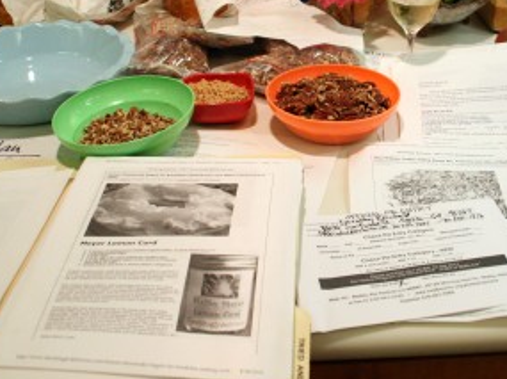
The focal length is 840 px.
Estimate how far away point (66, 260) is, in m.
0.804
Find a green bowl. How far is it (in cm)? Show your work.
Pixel: (125, 100)
Endpoints: (52, 127), (193, 102)
Apparent span = √((193 − 52)² + (127 − 102)²) = 143 px
Physical span ≈ 17.6 cm
Distance from the camera = focal length × physical span / apparent span = 840 × 17.6 / 143 = 103.4 cm
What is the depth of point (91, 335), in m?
0.742
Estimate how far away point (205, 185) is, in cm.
88.9
